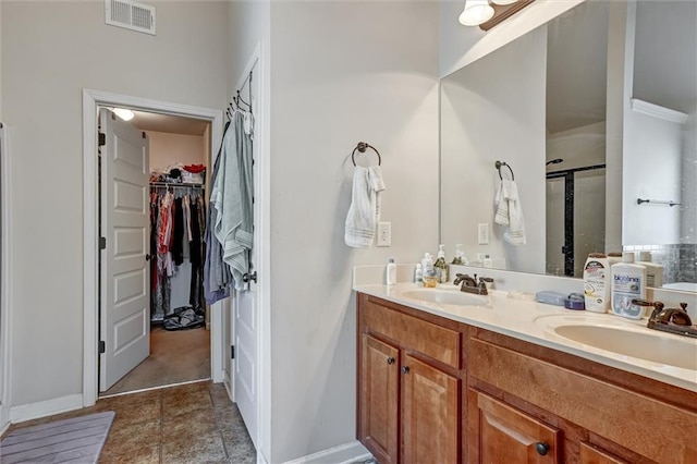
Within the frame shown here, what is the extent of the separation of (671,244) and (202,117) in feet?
9.59

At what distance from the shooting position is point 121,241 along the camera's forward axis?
9.37 ft

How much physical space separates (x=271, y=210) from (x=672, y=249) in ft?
5.06

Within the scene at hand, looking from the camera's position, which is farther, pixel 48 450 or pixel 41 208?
pixel 41 208

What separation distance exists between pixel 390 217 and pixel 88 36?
2.43 metres

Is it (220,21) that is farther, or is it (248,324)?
(220,21)

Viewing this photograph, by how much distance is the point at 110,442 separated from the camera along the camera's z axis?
2.02 m

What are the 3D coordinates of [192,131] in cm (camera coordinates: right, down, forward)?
(-206, -133, 470)

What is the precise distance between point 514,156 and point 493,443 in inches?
51.7

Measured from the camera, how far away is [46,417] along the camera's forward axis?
2.29 m

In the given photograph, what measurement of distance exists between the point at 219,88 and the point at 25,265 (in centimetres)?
180

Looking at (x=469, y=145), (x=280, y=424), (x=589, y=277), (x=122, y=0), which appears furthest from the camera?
(x=122, y=0)

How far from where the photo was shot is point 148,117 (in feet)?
13.5

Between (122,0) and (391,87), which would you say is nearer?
(391,87)

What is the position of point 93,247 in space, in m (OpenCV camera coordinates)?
(-1.77, 0.11, 2.48)

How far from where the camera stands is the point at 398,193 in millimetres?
1985

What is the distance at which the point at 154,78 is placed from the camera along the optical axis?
8.68 feet

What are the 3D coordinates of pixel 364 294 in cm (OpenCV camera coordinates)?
(8, 32, 181)

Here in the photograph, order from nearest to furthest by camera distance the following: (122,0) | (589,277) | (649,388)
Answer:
(649,388), (589,277), (122,0)

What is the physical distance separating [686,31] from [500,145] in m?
0.79

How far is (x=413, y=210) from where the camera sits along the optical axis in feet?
6.68

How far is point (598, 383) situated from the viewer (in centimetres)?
83

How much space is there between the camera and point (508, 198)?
1.82 metres
